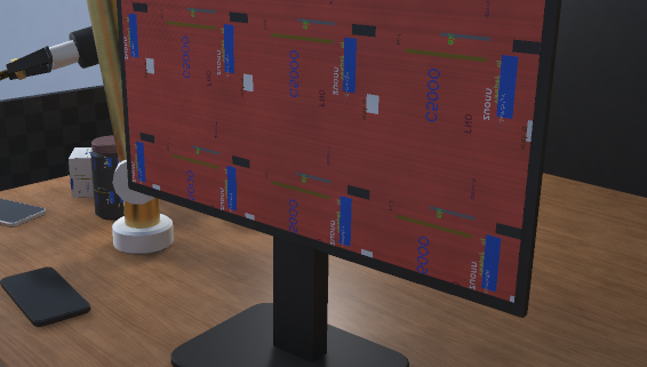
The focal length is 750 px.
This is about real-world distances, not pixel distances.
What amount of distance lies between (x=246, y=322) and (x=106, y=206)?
42.2cm

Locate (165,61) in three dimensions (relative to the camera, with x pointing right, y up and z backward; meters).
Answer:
(-0.173, 0.133, -0.810)

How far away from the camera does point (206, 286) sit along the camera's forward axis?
0.99 metres

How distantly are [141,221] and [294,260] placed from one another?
14.94 inches

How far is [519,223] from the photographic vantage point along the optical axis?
0.60 metres

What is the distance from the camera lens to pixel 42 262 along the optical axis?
1.05m

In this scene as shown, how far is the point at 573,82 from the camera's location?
1.40m

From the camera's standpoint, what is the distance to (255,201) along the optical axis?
0.78 meters

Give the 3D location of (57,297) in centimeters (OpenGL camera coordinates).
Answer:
(-33.2, -14.3, -93.0)

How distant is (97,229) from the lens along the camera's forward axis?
1165mm

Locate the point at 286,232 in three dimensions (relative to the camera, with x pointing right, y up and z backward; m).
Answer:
(-0.038, -0.050, -0.762)

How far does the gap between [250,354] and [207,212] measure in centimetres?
16.2

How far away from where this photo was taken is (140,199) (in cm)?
105.4

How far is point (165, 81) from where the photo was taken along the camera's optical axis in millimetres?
818

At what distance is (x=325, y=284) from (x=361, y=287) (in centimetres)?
21.4

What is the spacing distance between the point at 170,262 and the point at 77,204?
1.006 feet

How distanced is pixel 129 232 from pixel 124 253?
0.119ft

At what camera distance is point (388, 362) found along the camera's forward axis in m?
0.80
